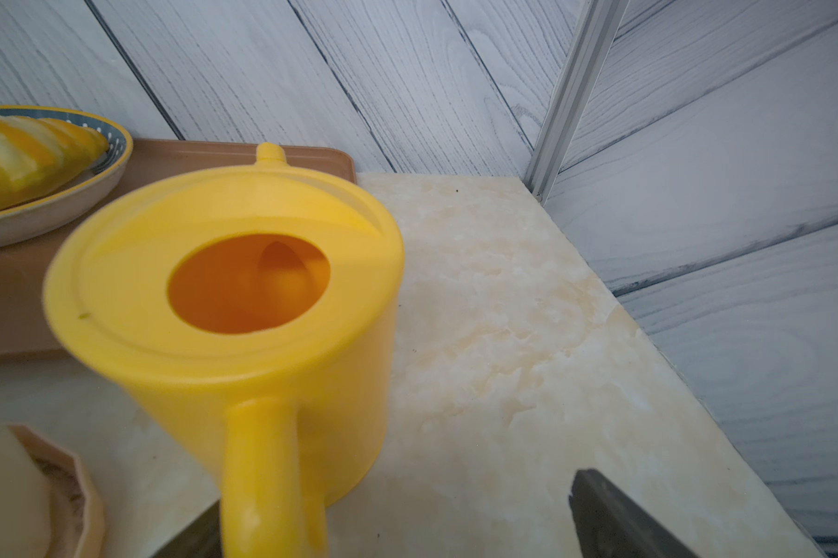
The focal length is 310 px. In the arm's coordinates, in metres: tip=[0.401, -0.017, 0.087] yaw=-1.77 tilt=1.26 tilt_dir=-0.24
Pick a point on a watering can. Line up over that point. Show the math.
Watering can: at (129, 315)
Spot straight below the gripper: (406, 534)
Gap right in the image ≈ -0.074 m
Gap up in the image ≈ 0.016 m
Image right, in the arm's axes = (cos(yaw), sin(yaw)) = (cos(-1.77), sin(-1.77)) = (-0.198, -0.980)
Image up, in the arm's axes = (-sin(yaw), cos(yaw)) = (0.980, -0.198)
Move = gap right × image right + gap up × image up = -0.074 × (-0.198, -0.980) + 0.016 × (0.980, -0.198) = (0.030, 0.069) m
Goal = tip + move = (0.401, -0.017) + (0.030, 0.069) = (0.431, 0.052) m
Distance to move = √(0.030² + 0.069²) = 0.075 m
Already lined up (within 0.02 m)? 0.075 ≥ 0.02, so no
